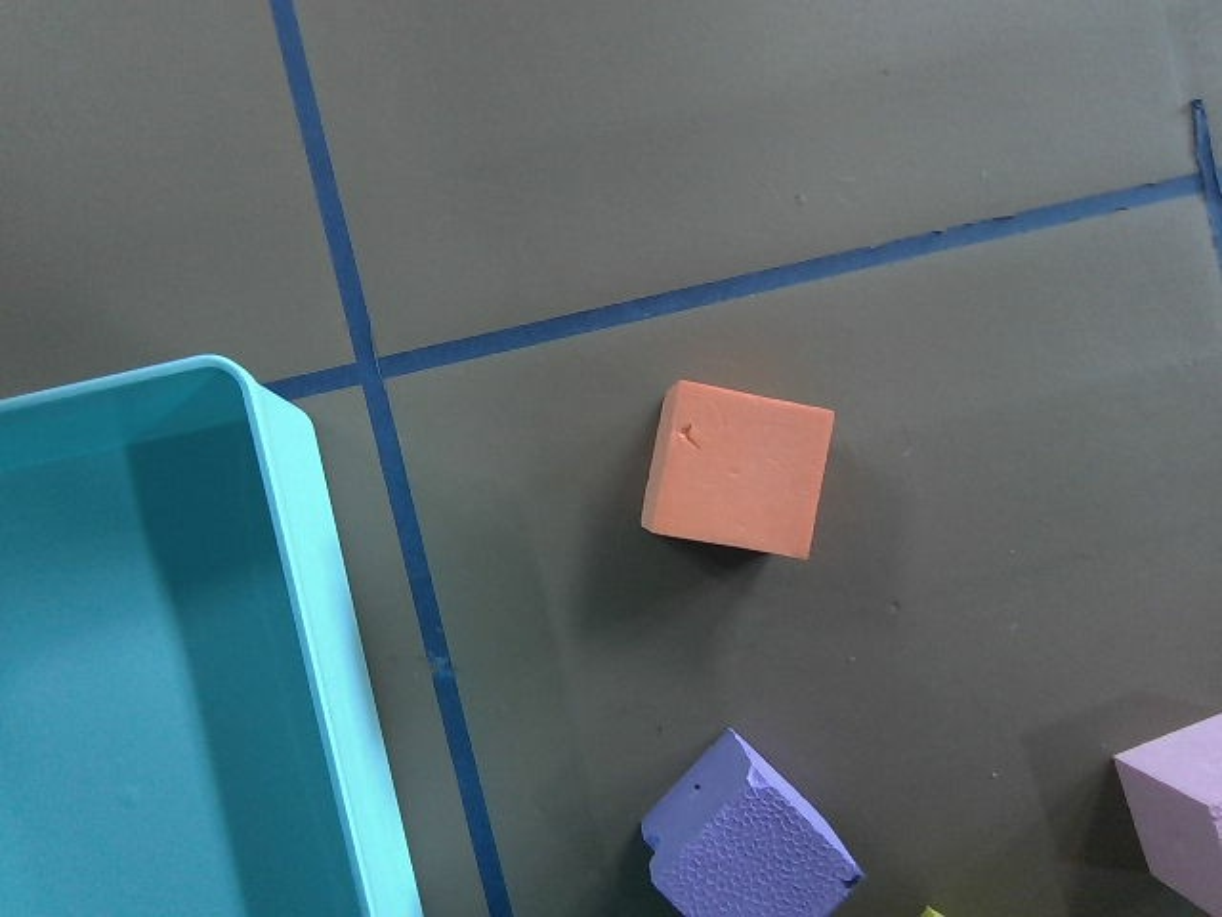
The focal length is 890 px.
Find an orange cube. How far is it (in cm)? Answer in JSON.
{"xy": [739, 459], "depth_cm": 34.5}
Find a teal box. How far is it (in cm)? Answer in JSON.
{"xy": [193, 753], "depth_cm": 38.5}
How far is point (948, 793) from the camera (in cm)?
41.0
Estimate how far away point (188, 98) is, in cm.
38.8
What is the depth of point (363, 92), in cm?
39.3
